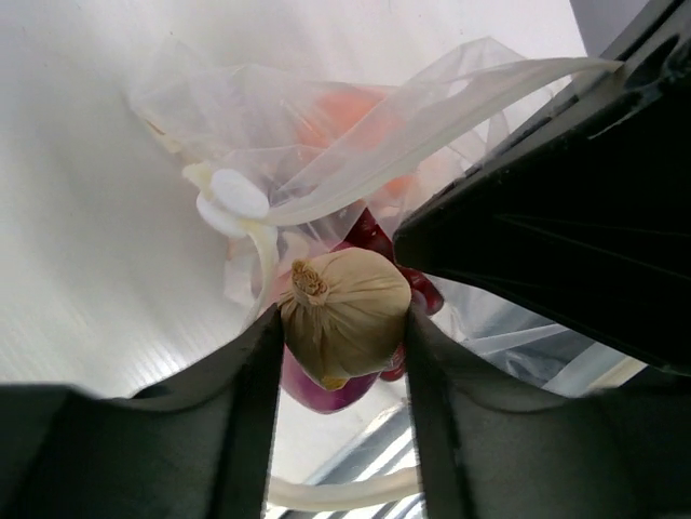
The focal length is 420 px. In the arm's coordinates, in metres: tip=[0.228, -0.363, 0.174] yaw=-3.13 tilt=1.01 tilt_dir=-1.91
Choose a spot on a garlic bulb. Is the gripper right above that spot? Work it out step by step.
Garlic bulb: at (346, 308)
Spot straight below the gripper: (340, 306)
Offset right in the picture ~ -0.008 m
Offset up in the picture ~ 0.001 m
Picture right, in the arm's axes = (cos(yaw), sin(yaw)) = (cos(-3.13), sin(-3.13)) = (-1.000, -0.012)
Picture up, in the arm's axes = (-sin(yaw), cos(yaw)) = (0.012, -1.000)
Move = offset right * picture right + offset up * picture up = -0.008 * (-1.000, -0.012) + 0.001 * (0.012, -1.000) = (0.008, -0.001) m
Target = tip + move = (0.228, -0.363) + (0.008, -0.001) = (0.236, -0.364) m
Length of the move = sqrt(0.008**2 + (-0.001)**2) = 0.008 m
Lined up (within 0.02 m)? 0.008 < 0.02, so yes
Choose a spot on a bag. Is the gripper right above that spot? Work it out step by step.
Bag: at (270, 97)
Spot straight below the gripper: (340, 306)
Offset right in the picture ~ 0.027 m (as if seen from straight overhead; perspective puts the point's pixel left of the landing spot)
Offset up in the picture ~ 0.138 m
Picture right, in the arm's axes = (cos(yaw), sin(yaw)) = (cos(-3.13), sin(-3.13)) = (-1.000, -0.012)
Picture up, in the arm's axes = (-sin(yaw), cos(yaw)) = (0.012, -1.000)
Move = offset right * picture right + offset up * picture up = 0.027 * (-1.000, -0.012) + 0.138 * (0.012, -1.000) = (-0.025, -0.138) m
Target = tip + move = (0.228, -0.363) + (-0.025, -0.138) = (0.203, -0.501) m
Length of the move = sqrt((-0.025)**2 + (-0.138)**2) = 0.140 m
Lined up (within 0.02 m)? 0.140 >= 0.02, so no
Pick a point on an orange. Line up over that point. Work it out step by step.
Orange: at (351, 114)
Spot straight below the gripper: (340, 306)
Offset right in the picture ~ 0.092 m
Offset up in the picture ~ 0.136 m
Picture right, in the arm's axes = (cos(yaw), sin(yaw)) = (cos(-3.13), sin(-3.13)) = (-1.000, -0.012)
Picture up, in the arm's axes = (-sin(yaw), cos(yaw)) = (0.012, -1.000)
Move = offset right * picture right + offset up * picture up = 0.092 * (-1.000, -0.012) + 0.136 * (0.012, -1.000) = (-0.090, -0.137) m
Target = tip + move = (0.228, -0.363) + (-0.090, -0.137) = (0.138, -0.500) m
Length of the move = sqrt((-0.090)**2 + (-0.137)**2) = 0.164 m
Already lined up (within 0.02 m)? 0.164 >= 0.02, so no
